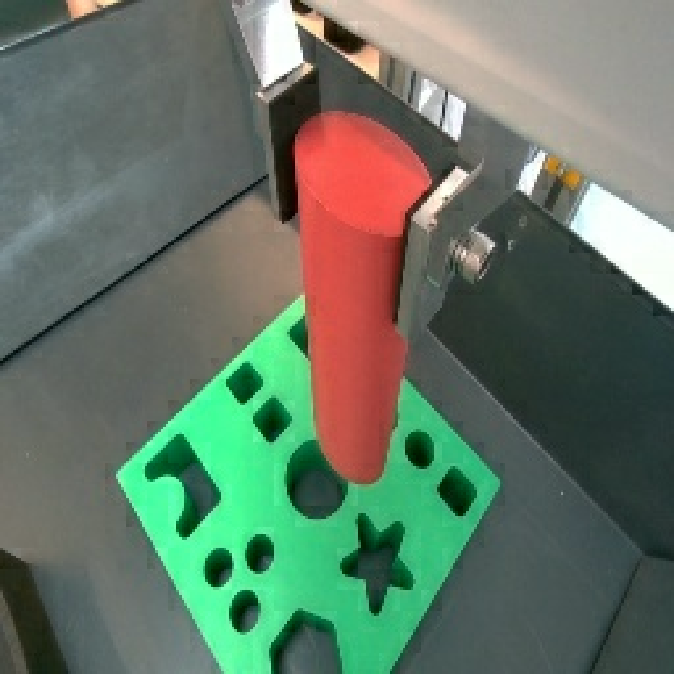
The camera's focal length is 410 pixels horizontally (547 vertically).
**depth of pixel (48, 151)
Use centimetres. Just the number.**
45.4

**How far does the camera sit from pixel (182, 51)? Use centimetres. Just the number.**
51.9

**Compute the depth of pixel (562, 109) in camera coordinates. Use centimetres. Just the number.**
6.5

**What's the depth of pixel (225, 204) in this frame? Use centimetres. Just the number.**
55.1

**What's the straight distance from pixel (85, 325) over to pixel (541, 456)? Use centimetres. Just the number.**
50.3

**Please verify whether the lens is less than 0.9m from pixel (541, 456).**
Yep.

